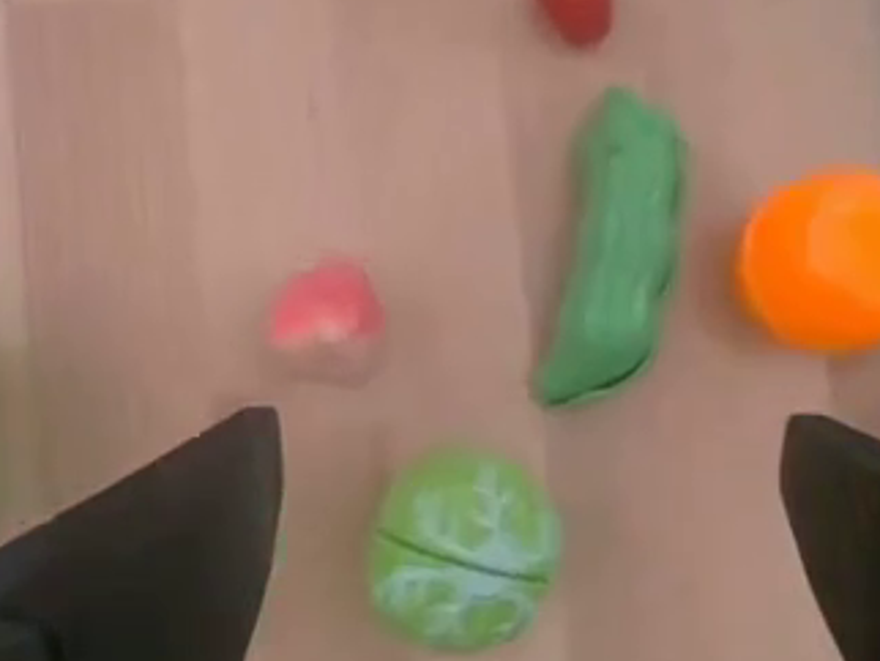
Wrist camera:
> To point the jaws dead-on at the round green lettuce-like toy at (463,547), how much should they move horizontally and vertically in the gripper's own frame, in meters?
left 0.010 / down 0.073
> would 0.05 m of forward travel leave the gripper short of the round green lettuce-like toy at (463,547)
Yes.
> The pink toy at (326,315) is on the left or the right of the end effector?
left
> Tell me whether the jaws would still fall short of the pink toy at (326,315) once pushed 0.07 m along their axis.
Yes.
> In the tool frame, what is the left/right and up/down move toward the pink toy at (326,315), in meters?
left 0.046 / down 0.026
